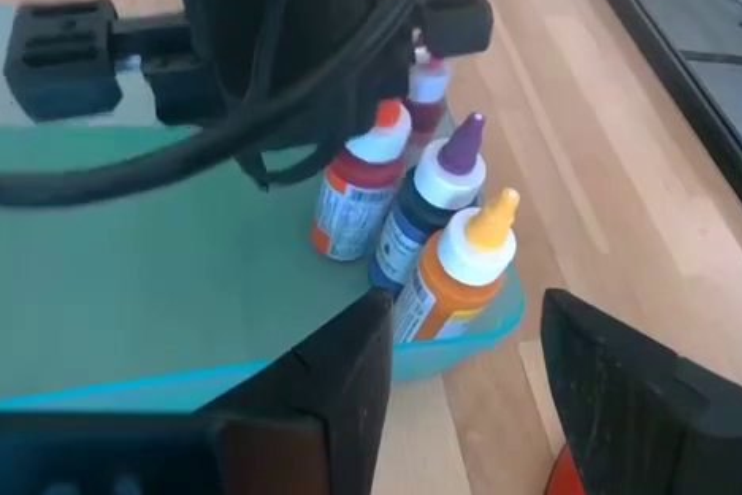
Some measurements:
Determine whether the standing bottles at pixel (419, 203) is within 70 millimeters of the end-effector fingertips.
Nope
